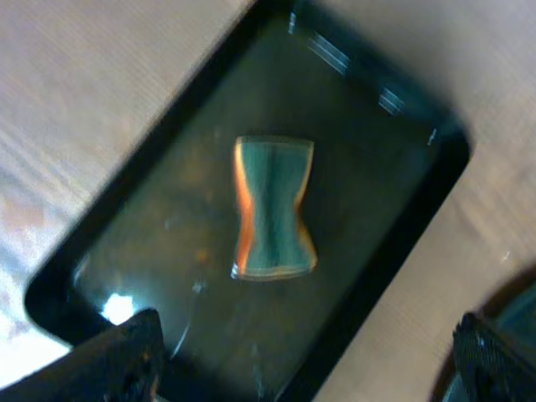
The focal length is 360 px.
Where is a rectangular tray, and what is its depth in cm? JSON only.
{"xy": [293, 79], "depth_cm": 27.9}
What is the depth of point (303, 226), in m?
0.25
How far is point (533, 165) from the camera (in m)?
0.32
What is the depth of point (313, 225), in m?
0.28
